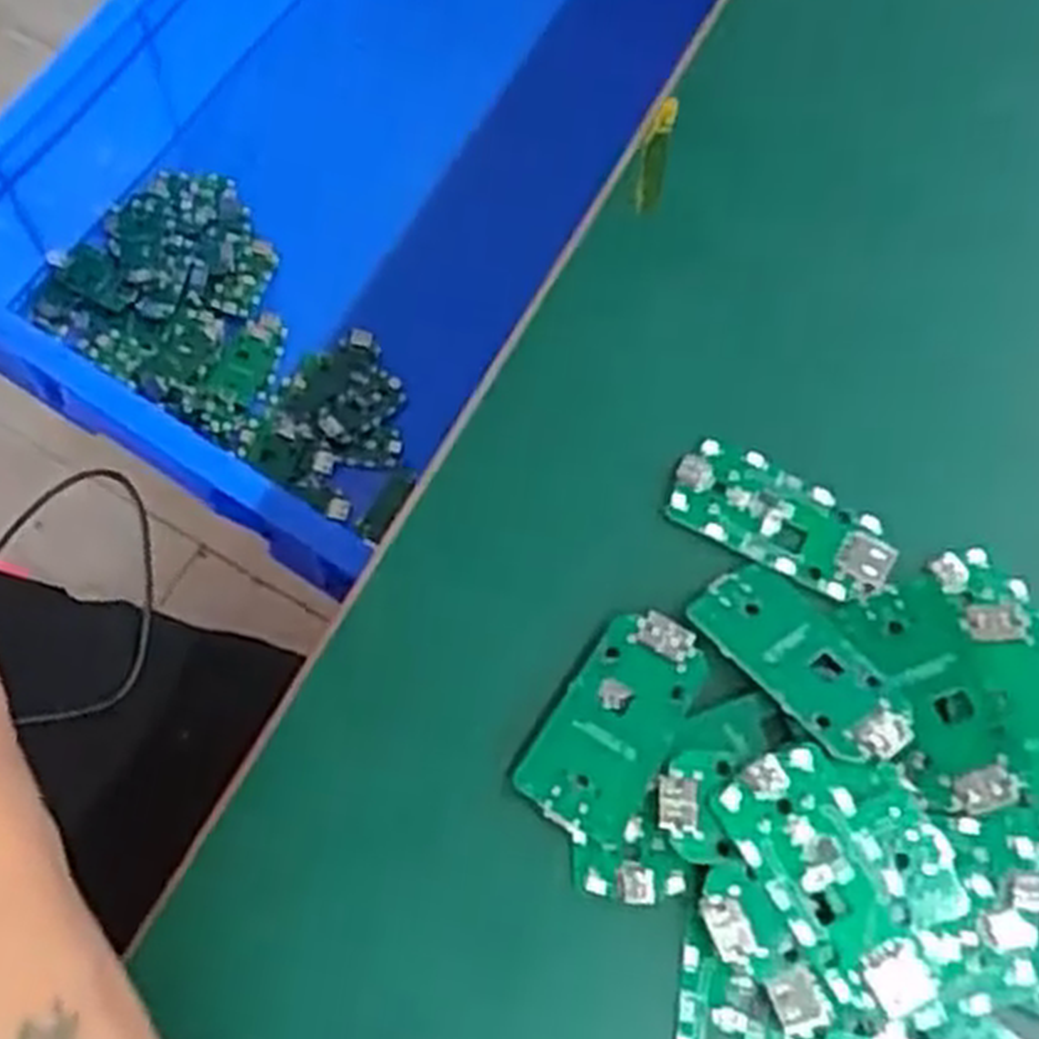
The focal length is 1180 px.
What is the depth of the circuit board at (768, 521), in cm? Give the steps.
Edge pixels: (675, 466), (890, 581)
Physical size ≈ 7.3 cm
Size in the image = √((890 − 675)² + (581 − 466)²) = 244 px
Depth = focal length × physical size / size in the image = 1180 × 7.3 / 244 = 35.3 cm
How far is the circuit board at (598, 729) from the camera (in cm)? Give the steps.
Edge pixels: (679, 622), (555, 828)
Physical size ≈ 6.7 cm
Size in the image = √((679 − 555)² + (828 − 622)²) = 240 px
Depth = focal length × physical size / size in the image = 1180 × 6.7 / 240 = 32.9 cm
